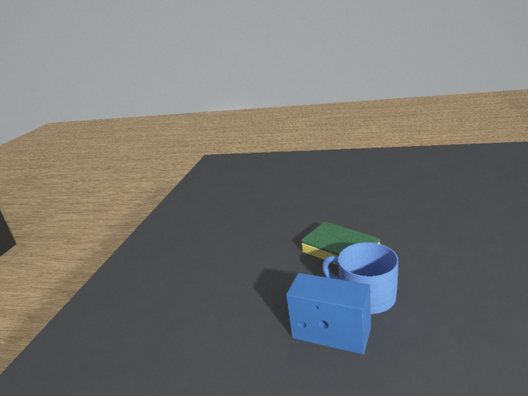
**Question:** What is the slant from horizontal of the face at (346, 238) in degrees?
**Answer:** 0 deg

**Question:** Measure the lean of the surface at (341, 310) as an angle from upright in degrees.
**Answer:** 0 deg

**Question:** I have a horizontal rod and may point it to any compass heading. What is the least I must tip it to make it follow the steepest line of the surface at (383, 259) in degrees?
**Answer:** 89 deg

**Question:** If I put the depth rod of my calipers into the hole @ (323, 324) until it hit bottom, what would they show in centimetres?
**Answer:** 1 cm

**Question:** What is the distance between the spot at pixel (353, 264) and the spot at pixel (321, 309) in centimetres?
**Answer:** 14 cm

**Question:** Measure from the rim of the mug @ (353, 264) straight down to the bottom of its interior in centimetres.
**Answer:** 6 cm

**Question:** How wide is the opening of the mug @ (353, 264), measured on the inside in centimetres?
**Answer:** 8 cm

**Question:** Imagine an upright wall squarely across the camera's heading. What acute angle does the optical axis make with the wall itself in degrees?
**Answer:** 63 deg

